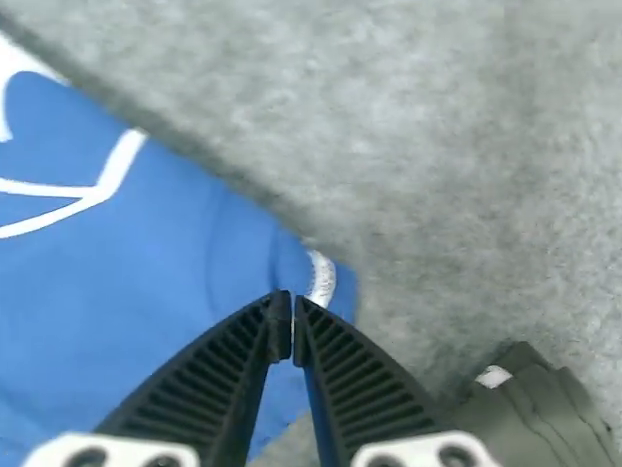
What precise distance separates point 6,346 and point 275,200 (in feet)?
0.35

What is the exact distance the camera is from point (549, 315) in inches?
8.01

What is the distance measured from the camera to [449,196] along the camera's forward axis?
183 millimetres

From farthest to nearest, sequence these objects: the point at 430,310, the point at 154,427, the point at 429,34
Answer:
the point at 430,310
the point at 429,34
the point at 154,427

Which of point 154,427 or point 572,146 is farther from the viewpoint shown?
point 572,146

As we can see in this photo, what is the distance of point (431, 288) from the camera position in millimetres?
190

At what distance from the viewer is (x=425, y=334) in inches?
7.65

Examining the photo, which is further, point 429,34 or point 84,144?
point 429,34

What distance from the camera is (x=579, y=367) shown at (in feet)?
0.70

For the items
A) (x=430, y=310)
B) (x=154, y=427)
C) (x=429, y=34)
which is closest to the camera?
(x=154, y=427)

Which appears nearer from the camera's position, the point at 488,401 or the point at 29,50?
the point at 29,50

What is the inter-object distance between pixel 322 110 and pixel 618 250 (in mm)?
150

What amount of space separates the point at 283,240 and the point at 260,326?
0.04m

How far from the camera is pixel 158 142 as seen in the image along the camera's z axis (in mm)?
161

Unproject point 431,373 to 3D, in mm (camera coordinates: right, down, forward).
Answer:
(53, 62, 199)

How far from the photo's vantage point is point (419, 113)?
0.17m

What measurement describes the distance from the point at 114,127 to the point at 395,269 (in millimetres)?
116

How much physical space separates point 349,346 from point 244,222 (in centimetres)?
6.1

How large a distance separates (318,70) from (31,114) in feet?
0.32

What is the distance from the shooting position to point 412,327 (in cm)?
19.2

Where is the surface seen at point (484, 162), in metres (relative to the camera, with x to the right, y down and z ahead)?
(0.071, -0.029, 0.183)

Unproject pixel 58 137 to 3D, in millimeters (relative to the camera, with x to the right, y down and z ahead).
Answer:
(-81, -31, 148)

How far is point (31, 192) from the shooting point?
0.15 metres
